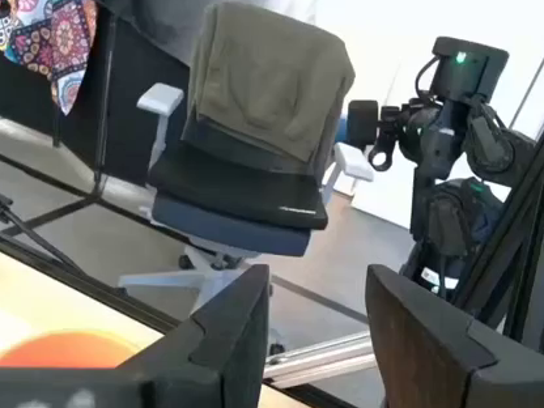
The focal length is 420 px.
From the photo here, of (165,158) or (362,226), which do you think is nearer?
(165,158)

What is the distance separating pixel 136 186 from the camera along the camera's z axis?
247.7 cm

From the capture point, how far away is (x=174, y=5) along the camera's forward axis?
6.565ft

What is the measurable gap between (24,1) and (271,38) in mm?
1858

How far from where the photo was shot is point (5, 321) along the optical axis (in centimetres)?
31.3

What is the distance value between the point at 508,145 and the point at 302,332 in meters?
1.414

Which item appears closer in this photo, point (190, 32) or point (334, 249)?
point (190, 32)

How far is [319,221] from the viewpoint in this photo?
1344mm

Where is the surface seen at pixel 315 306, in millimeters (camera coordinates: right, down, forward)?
(197, 461, 1890)

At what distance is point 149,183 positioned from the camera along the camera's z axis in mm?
1337

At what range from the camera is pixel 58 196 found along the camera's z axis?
7.288 feet

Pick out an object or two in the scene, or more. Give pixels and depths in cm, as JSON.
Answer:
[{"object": "office chair", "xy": [255, 149], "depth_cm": 159.1}]

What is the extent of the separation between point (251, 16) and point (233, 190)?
1.863 ft

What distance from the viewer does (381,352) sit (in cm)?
9.3

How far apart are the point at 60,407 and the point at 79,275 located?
382 mm

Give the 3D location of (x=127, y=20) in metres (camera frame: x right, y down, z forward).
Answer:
(-0.716, -0.912, 2.132)

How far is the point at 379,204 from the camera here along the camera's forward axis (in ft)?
8.709

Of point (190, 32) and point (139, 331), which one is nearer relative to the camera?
point (139, 331)
